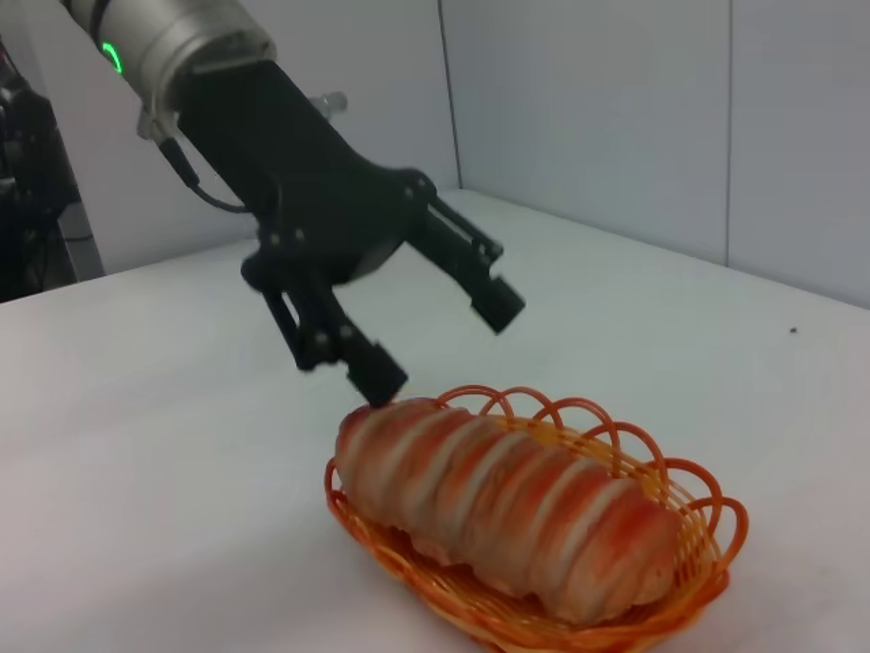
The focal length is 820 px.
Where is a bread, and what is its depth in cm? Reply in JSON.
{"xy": [509, 505], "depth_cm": 29.4}
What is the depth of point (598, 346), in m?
0.53
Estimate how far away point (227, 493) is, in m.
0.43
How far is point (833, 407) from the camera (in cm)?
43.0
